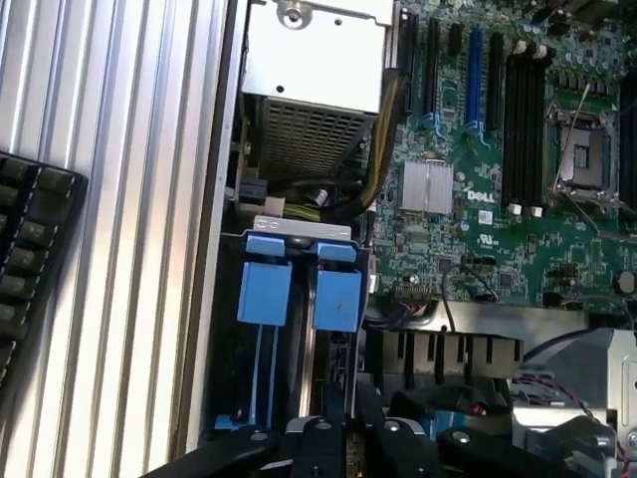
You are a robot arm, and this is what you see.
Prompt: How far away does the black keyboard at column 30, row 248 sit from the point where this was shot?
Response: Estimated at 27.1 cm.

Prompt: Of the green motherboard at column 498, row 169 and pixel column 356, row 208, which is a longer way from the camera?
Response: The more distant is the green motherboard at column 498, row 169.

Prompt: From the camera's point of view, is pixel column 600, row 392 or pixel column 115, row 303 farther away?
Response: It's pixel column 115, row 303.

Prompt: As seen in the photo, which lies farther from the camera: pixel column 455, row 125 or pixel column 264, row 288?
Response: pixel column 455, row 125

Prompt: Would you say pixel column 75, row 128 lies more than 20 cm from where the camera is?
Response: Yes

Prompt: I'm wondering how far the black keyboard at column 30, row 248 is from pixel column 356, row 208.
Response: Somewhere around 22.8 cm.

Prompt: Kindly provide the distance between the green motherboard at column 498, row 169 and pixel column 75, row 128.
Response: I get 35.7 cm.

